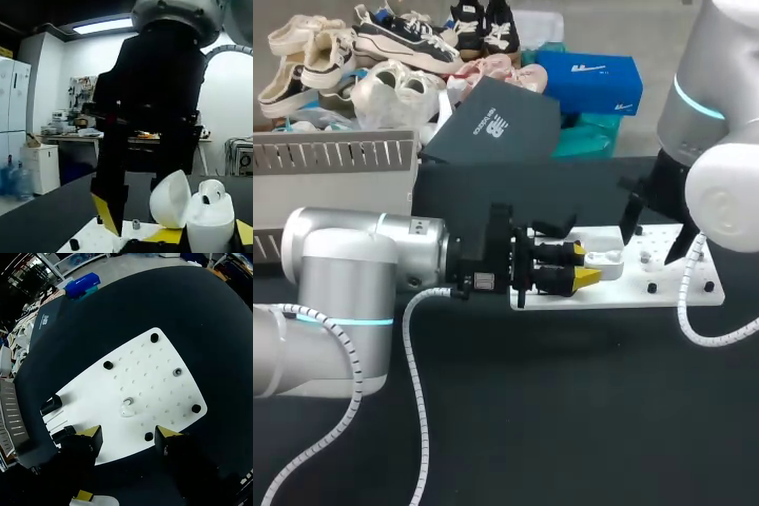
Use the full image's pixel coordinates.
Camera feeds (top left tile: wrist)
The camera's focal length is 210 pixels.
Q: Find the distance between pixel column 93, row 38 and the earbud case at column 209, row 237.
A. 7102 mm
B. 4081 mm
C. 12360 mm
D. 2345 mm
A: B.
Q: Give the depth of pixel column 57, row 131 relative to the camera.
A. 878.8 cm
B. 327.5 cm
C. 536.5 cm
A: B.
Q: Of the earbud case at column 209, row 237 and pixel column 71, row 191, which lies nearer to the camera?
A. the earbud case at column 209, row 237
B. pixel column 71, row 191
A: A.
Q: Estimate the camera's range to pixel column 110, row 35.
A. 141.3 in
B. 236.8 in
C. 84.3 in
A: A.
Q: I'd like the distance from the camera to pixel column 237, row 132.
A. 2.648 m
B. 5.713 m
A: A.
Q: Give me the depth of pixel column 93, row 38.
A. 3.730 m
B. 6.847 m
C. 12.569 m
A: A.
